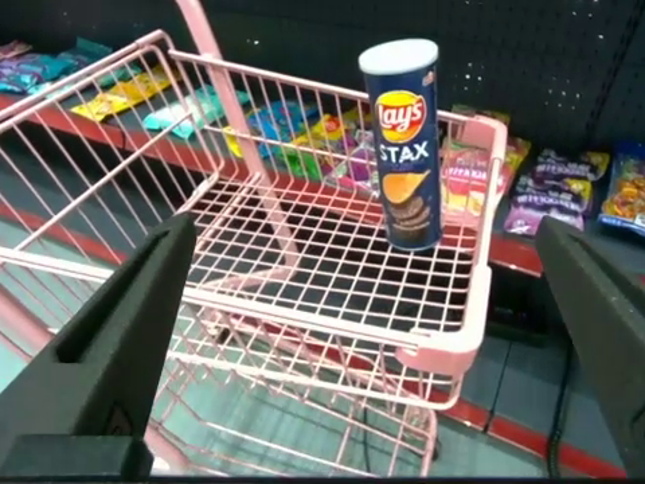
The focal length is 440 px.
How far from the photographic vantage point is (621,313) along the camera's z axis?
0.287ft

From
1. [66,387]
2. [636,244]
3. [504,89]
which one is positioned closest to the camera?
[66,387]

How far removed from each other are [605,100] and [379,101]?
1.799 feet

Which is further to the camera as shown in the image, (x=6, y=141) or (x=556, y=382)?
(x=6, y=141)

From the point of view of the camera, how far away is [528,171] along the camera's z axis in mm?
736

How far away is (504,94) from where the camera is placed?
78.4 centimetres

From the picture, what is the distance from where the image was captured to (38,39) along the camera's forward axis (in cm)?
131.9

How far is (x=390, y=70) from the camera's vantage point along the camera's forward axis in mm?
360

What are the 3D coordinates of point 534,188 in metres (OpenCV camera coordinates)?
(0.337, -0.084, 0.684)

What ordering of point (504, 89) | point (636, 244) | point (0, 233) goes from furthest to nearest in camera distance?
1. point (0, 233)
2. point (504, 89)
3. point (636, 244)

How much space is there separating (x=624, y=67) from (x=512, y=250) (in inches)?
13.95

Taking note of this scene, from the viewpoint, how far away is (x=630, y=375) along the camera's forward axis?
8.4 cm

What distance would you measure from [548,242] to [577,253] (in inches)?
0.50

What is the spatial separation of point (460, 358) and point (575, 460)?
28.30 inches

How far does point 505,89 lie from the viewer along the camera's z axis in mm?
777

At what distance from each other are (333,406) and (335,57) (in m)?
0.727

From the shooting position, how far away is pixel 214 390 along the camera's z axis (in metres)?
0.977

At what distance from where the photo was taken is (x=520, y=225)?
622mm

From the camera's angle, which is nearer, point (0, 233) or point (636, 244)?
point (636, 244)

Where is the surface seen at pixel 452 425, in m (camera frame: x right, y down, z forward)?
(0.269, 0.379, 0.888)

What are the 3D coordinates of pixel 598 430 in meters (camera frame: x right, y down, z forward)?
(0.524, 0.357, 0.801)

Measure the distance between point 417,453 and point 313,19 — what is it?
0.876 meters
